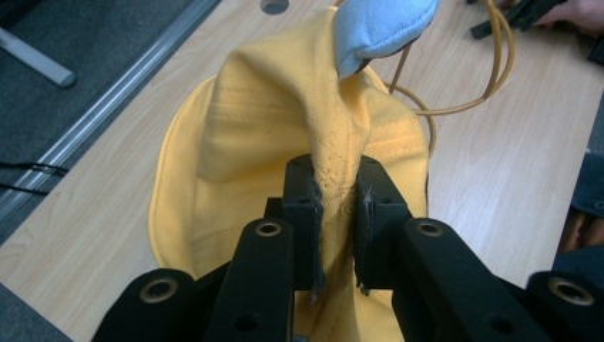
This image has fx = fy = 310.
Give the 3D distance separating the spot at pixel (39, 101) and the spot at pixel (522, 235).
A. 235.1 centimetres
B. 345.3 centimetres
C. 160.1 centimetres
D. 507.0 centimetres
C
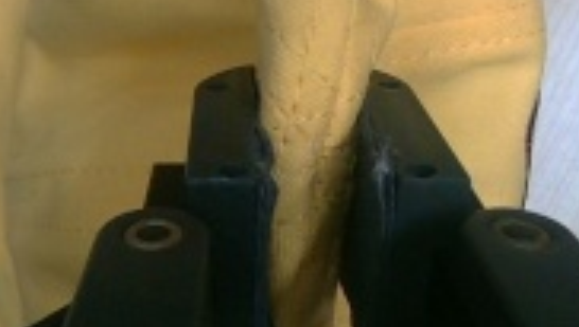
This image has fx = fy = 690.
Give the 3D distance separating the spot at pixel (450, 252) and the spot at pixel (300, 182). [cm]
2.2 centimetres.
